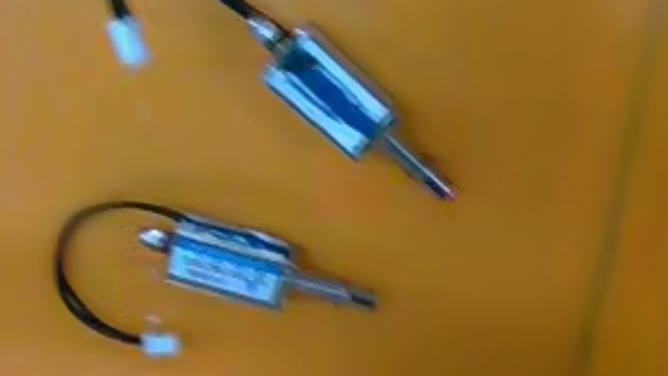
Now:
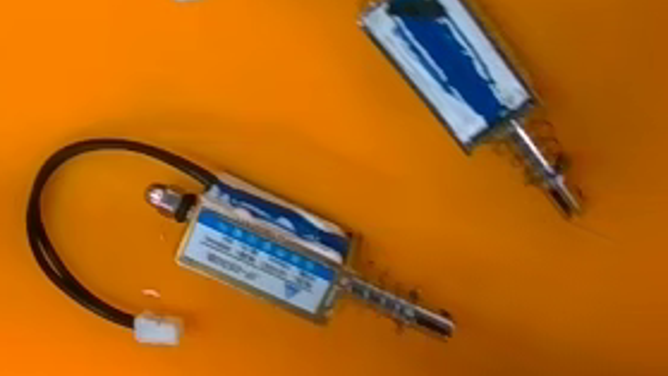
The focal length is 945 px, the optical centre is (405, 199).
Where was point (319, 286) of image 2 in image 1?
[270, 279]
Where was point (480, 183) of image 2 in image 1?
[378, 189]
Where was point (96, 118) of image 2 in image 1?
[95, 189]
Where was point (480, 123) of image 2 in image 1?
[359, 137]
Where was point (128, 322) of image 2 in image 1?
[136, 341]
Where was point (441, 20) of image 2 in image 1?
[316, 67]
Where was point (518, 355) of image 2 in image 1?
[436, 320]
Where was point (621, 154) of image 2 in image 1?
[474, 149]
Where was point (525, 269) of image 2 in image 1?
[426, 250]
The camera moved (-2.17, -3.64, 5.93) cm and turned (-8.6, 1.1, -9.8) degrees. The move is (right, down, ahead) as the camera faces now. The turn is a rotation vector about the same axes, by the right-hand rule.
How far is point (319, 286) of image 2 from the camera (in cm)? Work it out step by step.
In image 1: (270, 279)
Lens distortion: small
Corrected for the turn = (270, 279) rotated by (8.6, -1.1, 9.8) degrees = (252, 112)
Disparity in y = 112 - 286 = -174 px
Pixels from centre = 112 - 199 = -87 px
Depth = (focal length * move down - pixels from centre * move ahead) / disparity = (945 * (-3.64) - (-87) * 5.93) / (-174) = (-3439.8 - (-515.91)) / (-174) = -2923.89 / (-174) = 16.8 cm
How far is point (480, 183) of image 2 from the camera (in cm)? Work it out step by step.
In image 1: (378, 189)
Lens distortion: small
Corrected for the turn = (378, 189) rotated by (8.6, -1.1, 9.8) degrees = (374, 40)
Disparity in y = 40 - 183 = -143 px
Pixels from centre = 40 - 199 = -159 px
Depth = (focal length * move down - pixels from centre * move ahead) / disparity = (945 * (-3.64) - (-159) * 5.93) / (-143) = (-3439.8 - (-942.87)) / (-143) = -2496.93 / (-143) = 17.5 cm
